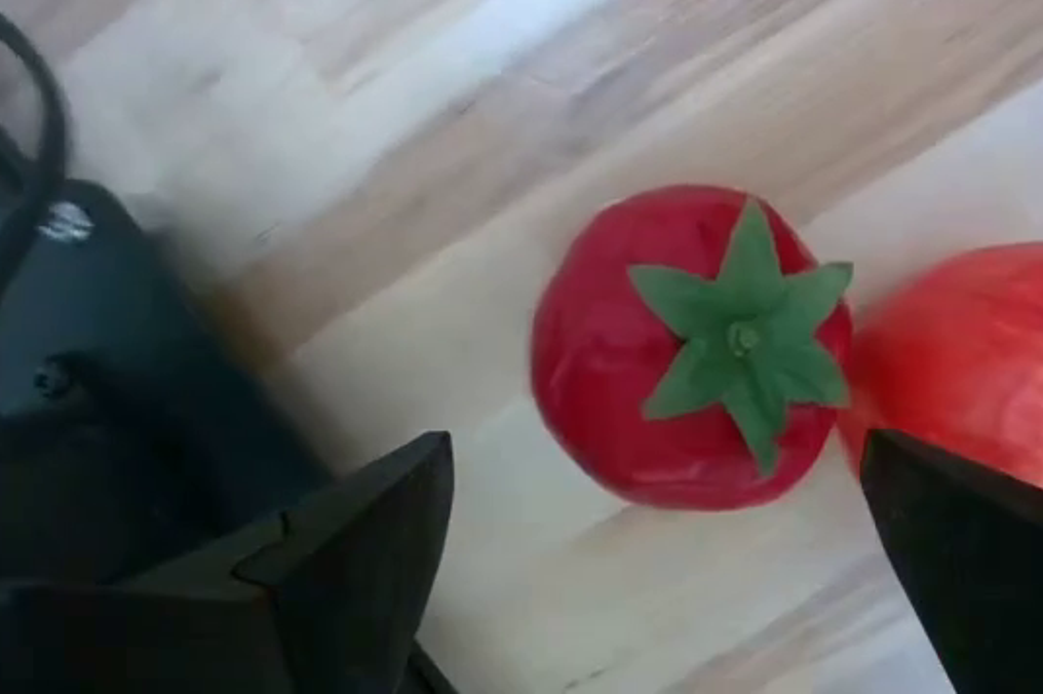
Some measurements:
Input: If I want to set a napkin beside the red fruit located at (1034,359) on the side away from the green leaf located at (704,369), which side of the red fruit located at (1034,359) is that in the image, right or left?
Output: right
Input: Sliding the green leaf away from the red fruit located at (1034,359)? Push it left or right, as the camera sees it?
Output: left
